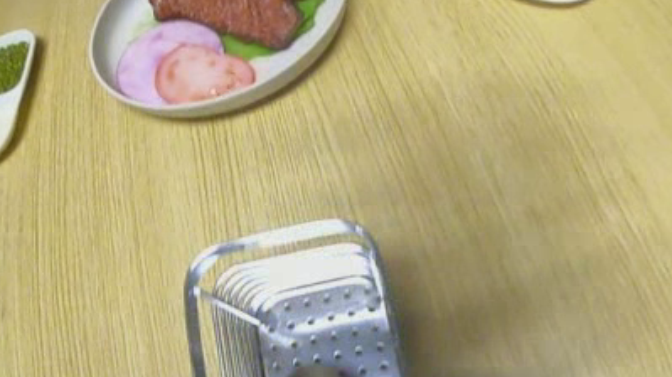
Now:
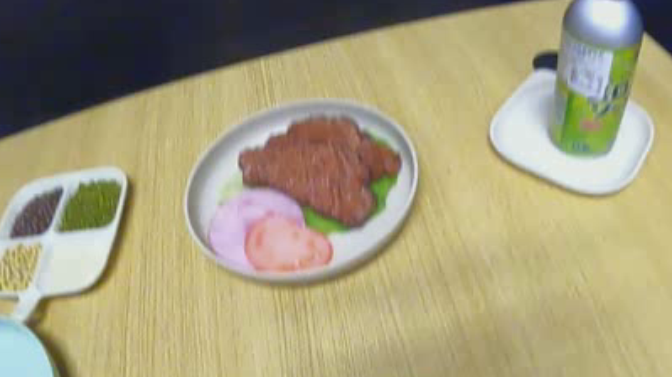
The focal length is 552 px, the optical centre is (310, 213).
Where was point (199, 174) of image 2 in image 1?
[107, 15]
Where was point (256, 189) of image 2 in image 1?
[169, 22]
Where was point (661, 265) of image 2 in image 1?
[641, 82]
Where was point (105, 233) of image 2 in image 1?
[12, 95]
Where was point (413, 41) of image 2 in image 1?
out of view
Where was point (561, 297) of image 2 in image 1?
[527, 115]
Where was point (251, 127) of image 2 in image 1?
out of view
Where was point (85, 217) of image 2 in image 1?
out of view
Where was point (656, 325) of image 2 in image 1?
[643, 149]
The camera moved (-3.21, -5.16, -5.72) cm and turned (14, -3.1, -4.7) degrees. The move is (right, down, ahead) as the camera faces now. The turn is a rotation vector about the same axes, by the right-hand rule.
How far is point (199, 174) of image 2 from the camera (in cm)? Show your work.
In image 1: (107, 15)
Lens distortion: too large to triangulate
Depth by eye: about 52.7 cm
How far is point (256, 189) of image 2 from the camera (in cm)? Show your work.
In image 1: (169, 22)
Lens distortion: too large to triangulate
Depth by eye: about 51.1 cm
